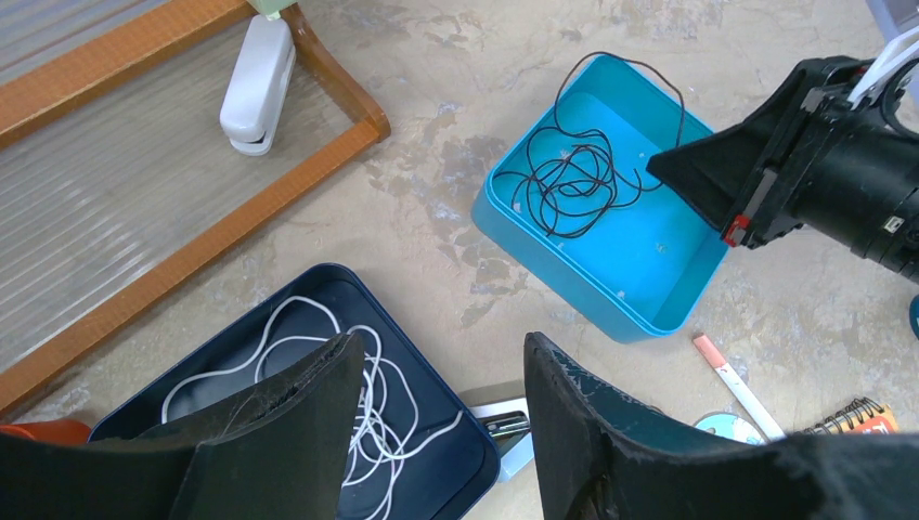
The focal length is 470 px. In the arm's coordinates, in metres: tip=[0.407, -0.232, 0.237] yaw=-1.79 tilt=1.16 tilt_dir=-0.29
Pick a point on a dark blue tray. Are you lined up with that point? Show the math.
Dark blue tray: at (455, 449)
Going straight down, the gripper lands at: (406, 386)
Offset right in the picture ~ 0.037 m
Offset up in the picture ~ -0.044 m
Picture right, in the arm's axes = (cos(yaw), sin(yaw)) = (cos(-1.79), sin(-1.79)) = (-0.217, -0.976)
Picture up, in the arm's axes = (-sin(yaw), cos(yaw)) = (0.976, -0.217)
Move = offset right * picture right + offset up * picture up = 0.037 * (-0.217, -0.976) + (-0.044) * (0.976, -0.217) = (-0.051, -0.027) m
Goal = tip + move = (0.407, -0.232) + (-0.051, -0.027) = (0.356, -0.259) m
Length of the move = sqrt((-0.051)**2 + (-0.027)**2) = 0.058 m
Lined up (within 0.02 m)? 0.058 >= 0.02, so no
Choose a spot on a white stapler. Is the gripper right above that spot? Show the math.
White stapler: at (258, 81)
Going straight down, the gripper lands at: (406, 386)
Offset right in the picture ~ -0.121 m
Offset up in the picture ~ 0.207 m
Picture right, in the arm's axes = (cos(yaw), sin(yaw)) = (cos(-1.79), sin(-1.79)) = (-0.217, -0.976)
Picture up, in the arm's axes = (-sin(yaw), cos(yaw)) = (0.976, -0.217)
Move = offset right * picture right + offset up * picture up = -0.121 * (-0.217, -0.976) + 0.207 * (0.976, -0.217) = (0.228, 0.073) m
Goal = tip + move = (0.407, -0.232) + (0.228, 0.073) = (0.635, -0.159) m
Length of the move = sqrt(0.228**2 + 0.073**2) = 0.239 m
Lined up (within 0.02 m)? 0.239 >= 0.02, so no
